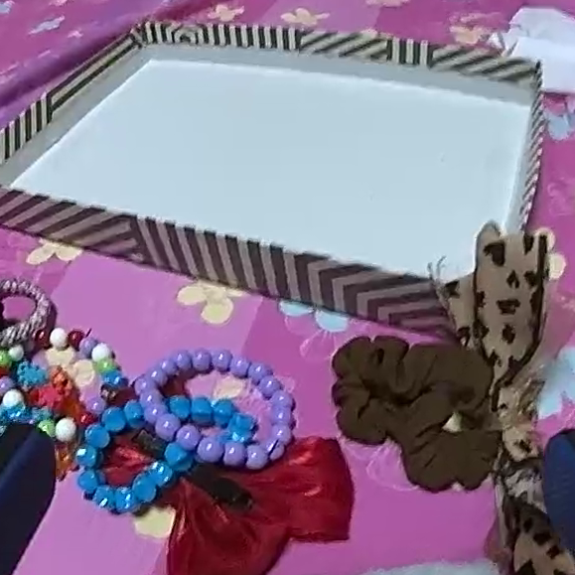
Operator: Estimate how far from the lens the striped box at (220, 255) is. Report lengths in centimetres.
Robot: 28.8 centimetres.
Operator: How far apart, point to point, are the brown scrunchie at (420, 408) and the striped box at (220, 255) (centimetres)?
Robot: 12.3 centimetres.
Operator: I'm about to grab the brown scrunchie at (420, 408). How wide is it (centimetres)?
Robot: 6.2 centimetres.
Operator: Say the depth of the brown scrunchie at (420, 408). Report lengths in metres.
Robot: 0.215 metres.
